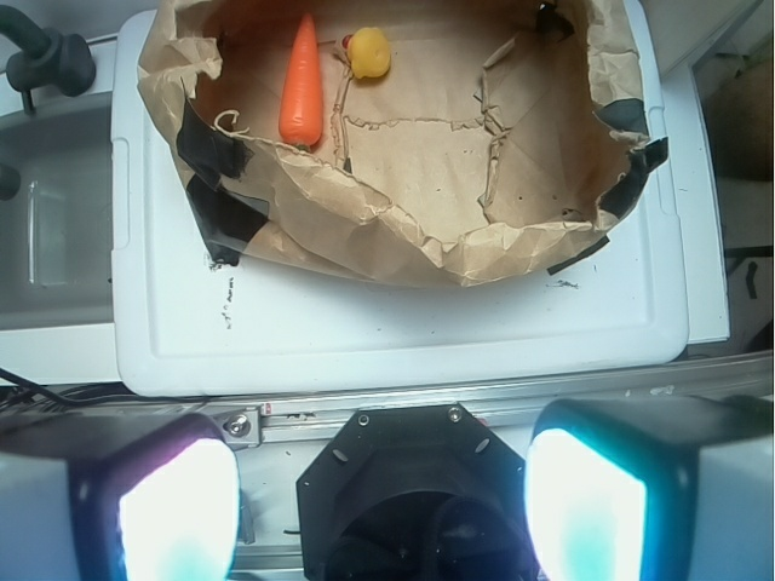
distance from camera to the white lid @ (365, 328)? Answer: 281 mm.
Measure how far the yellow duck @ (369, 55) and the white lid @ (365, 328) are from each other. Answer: 189 mm.
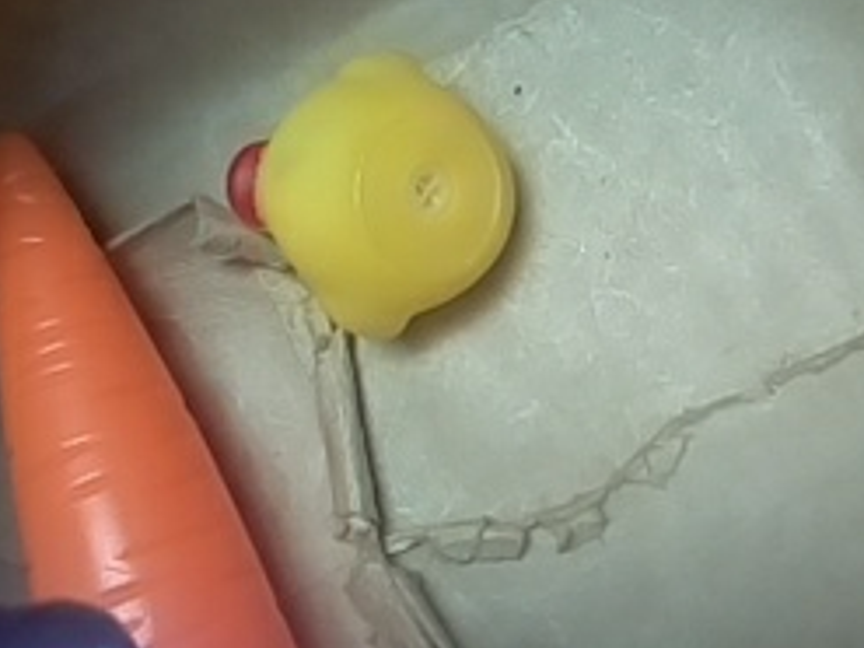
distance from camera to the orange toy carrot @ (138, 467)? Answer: 138 mm.
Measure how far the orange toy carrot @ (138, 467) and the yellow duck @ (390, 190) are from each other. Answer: 45 mm.
